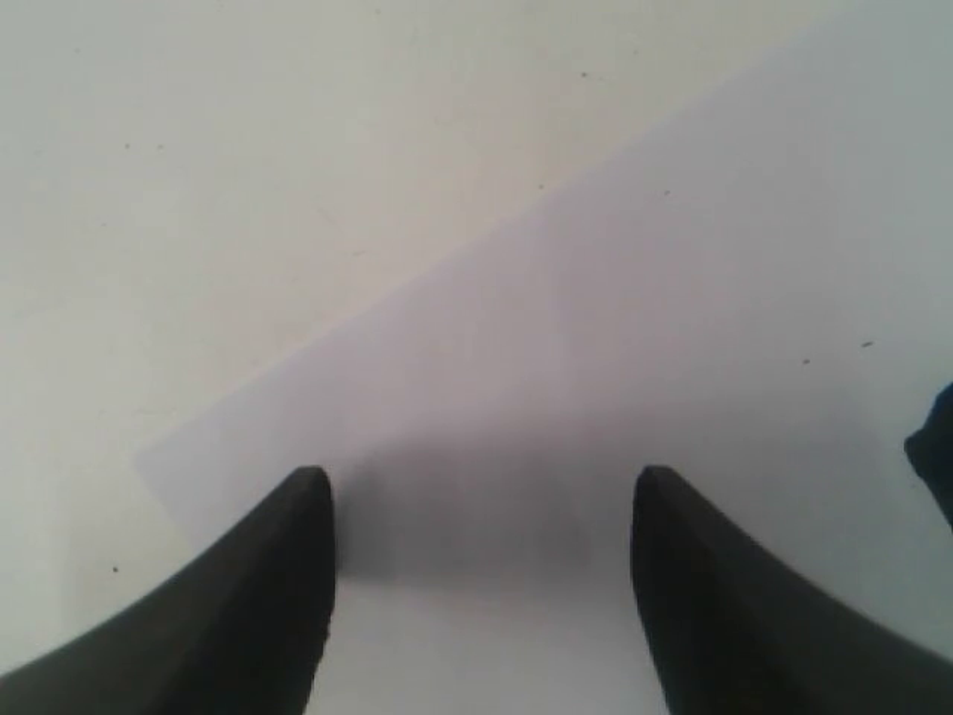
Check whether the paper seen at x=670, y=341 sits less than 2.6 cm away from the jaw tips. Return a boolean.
False
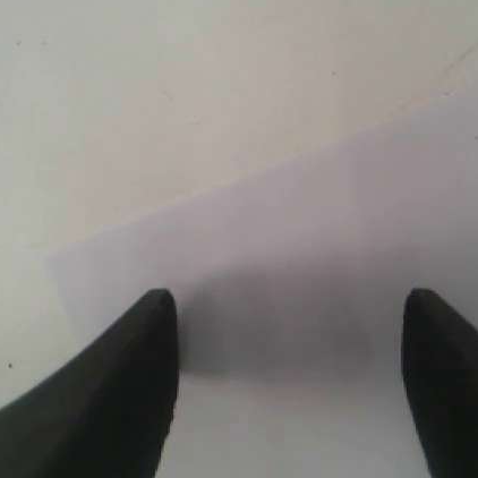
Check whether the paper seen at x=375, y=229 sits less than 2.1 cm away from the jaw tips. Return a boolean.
False
